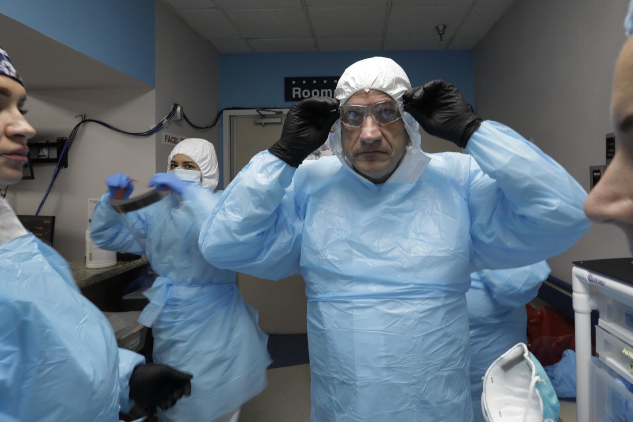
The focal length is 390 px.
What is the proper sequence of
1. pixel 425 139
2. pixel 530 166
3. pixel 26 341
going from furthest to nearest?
pixel 425 139 > pixel 530 166 > pixel 26 341

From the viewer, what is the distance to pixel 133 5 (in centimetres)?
233

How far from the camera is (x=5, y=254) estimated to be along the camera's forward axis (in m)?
0.72

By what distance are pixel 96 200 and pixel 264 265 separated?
1.42 metres

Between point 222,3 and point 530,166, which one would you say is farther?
point 222,3

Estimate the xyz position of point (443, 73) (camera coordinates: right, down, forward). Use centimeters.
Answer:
(119, -128, 351)

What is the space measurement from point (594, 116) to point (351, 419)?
173 centimetres

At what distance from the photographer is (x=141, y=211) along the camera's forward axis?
167cm

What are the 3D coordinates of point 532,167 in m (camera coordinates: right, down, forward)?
(0.50, -0.10, 0.85)

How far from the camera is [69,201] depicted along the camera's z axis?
2635mm

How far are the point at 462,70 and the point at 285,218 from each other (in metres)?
3.09

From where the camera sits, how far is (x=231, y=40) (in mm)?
3323

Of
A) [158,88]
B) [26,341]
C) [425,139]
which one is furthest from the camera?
[425,139]

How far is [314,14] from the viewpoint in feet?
9.15

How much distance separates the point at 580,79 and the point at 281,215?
66.6 inches

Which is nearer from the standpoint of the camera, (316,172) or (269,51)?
(316,172)

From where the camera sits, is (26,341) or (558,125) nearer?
(26,341)

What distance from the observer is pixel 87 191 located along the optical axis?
2.62m

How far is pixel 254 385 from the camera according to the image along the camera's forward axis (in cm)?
164

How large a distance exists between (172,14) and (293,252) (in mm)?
2399

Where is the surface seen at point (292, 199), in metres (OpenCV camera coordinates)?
(-0.07, -0.04, 1.21)

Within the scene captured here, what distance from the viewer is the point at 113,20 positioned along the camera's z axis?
214 centimetres

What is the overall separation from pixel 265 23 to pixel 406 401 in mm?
2844
